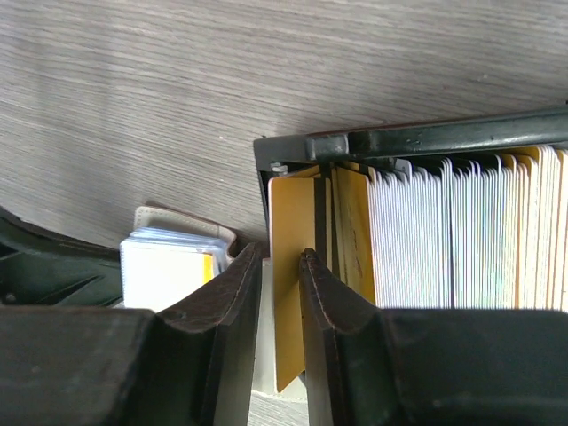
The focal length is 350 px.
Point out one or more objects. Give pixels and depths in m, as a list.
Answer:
- credit cards (444,231): 0.130 m
- yellow card (293,293): 0.144 m
- black tray (399,142): 0.103 m
- card holder (169,266): 0.214 m

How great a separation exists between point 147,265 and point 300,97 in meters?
0.14

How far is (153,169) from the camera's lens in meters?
0.23

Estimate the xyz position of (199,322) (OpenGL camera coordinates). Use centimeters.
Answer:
(-1.7, -2.2, -7.0)

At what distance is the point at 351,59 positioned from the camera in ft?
0.57

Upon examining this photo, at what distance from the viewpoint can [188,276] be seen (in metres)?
0.21

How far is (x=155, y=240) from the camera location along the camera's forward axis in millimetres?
211

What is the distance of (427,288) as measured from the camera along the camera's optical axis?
13.7 centimetres

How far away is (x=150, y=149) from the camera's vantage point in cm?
22.4

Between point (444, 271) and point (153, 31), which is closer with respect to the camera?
point (444, 271)

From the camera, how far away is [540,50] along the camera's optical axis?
150 millimetres

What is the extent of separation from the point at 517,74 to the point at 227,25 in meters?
0.15

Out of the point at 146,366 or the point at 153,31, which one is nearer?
the point at 146,366

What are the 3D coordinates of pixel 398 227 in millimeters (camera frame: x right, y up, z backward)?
(44, -6, -135)

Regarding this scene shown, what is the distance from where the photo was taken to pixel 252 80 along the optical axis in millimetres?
192

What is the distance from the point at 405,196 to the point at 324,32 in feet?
0.32

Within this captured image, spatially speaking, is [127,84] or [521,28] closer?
[521,28]

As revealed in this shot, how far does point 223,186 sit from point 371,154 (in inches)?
4.96
